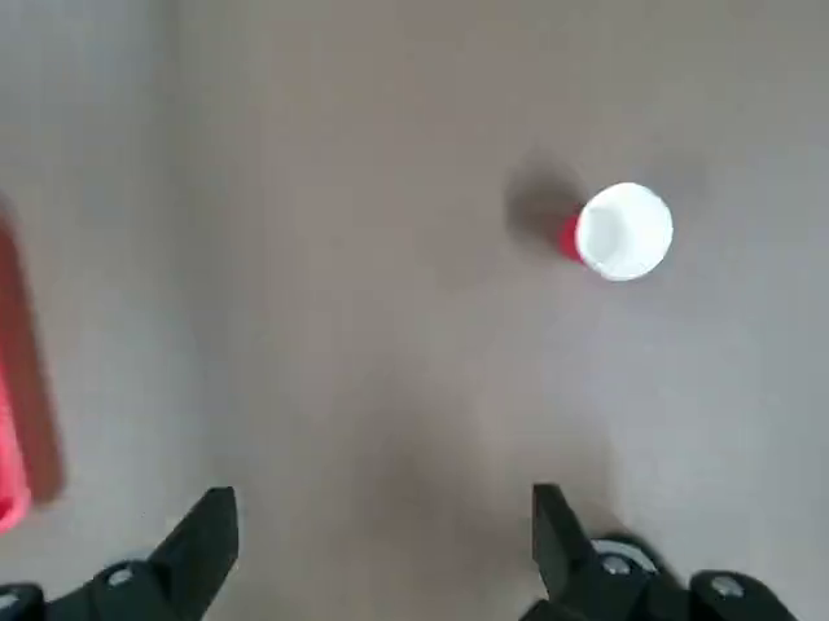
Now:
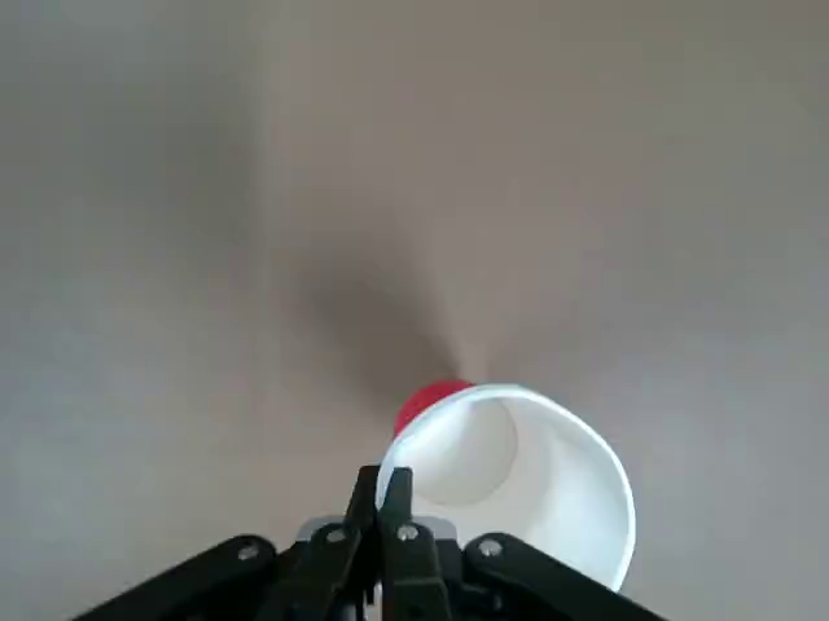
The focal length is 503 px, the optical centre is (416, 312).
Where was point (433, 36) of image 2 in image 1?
[438, 39]
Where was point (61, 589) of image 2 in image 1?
[257, 382]
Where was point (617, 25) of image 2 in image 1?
[537, 23]
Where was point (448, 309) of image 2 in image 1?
[463, 189]
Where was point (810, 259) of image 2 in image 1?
[654, 139]
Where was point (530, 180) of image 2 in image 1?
[500, 112]
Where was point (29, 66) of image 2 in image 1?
[212, 79]
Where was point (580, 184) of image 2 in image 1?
[527, 111]
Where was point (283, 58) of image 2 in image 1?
[356, 59]
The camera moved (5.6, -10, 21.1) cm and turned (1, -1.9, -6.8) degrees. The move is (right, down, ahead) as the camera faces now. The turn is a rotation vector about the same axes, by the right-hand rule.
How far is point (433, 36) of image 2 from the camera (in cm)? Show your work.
Same point in image 1: (438, 39)
Lens distortion: small
Corrected for the turn = (438, 39) rotated by (-1, 1.9, 6.8) degrees = (486, 55)
Disparity in x = 486 − 433 = 53 px
Pixels from centre = 486 − 416 = 70 px
Depth = (focal length × move right − pixels from centre × move ahead) ÷ disparity = (503 × 5.6 − 70 × 21.1) ÷ 53 = (2816.8 − 1477) ÷ 53 = 1339.8 ÷ 53 = 25.3 cm
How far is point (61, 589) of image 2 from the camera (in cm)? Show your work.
Same point in image 1: (257, 382)
Lens distortion: small
Corrected for the turn = (257, 382) rotated by (-1, 1.9, 6.8) degrees = (267, 372)
Disparity in y = 372 − 589 = -217 px
Pixels from centre = 372 − 312 = 60 px
Depth = (focal length × move down − pixels from centre × move ahead) ÷ disparity = (503 × (-10) − 60 × 21.1) ÷ (-217) = (-5030 − 1266) ÷ (-217) = -6296 ÷ (-217) = 29.0 cm
